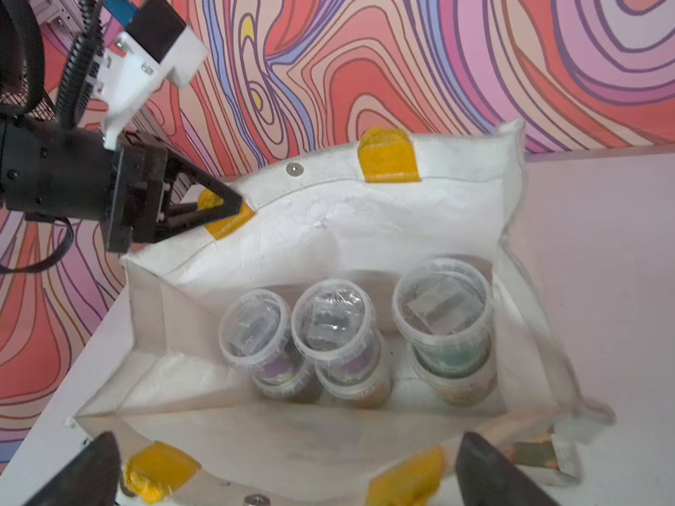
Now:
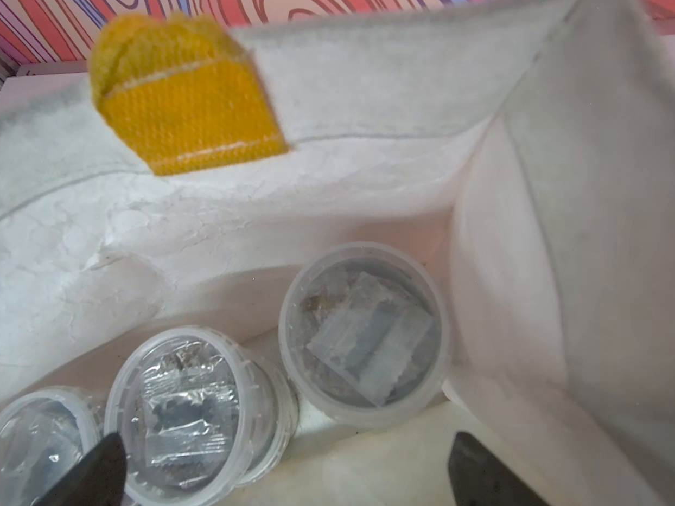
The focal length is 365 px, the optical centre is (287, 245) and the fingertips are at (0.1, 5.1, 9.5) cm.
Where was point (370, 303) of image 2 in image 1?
[448, 291]
